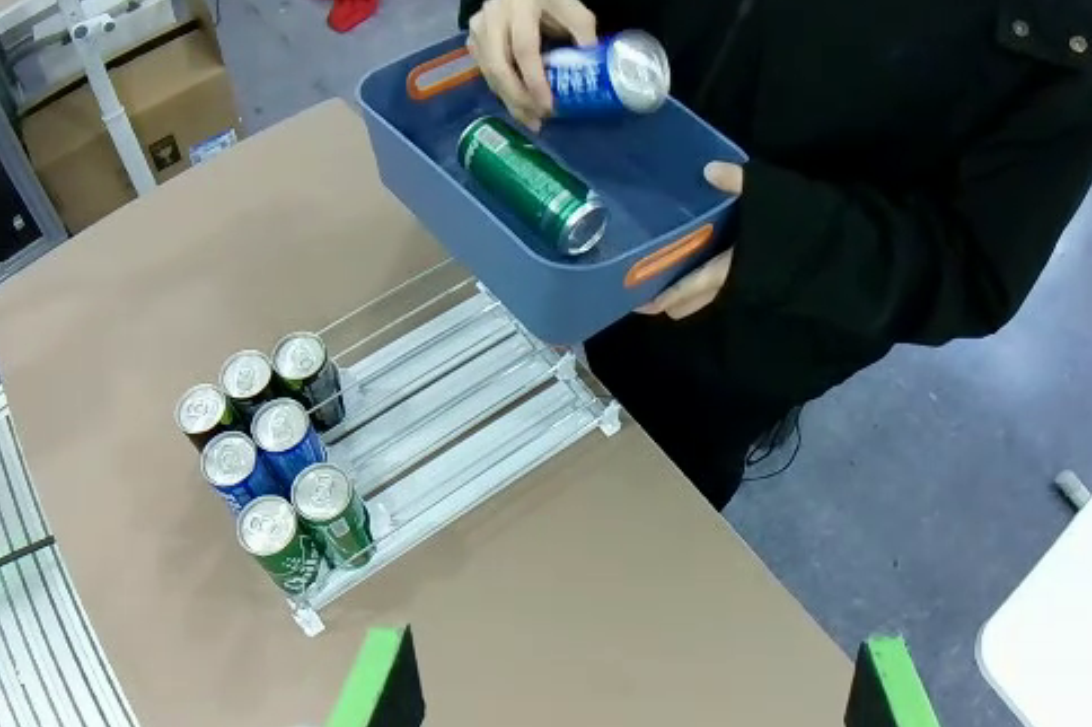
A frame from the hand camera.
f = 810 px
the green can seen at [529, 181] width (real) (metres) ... 0.05
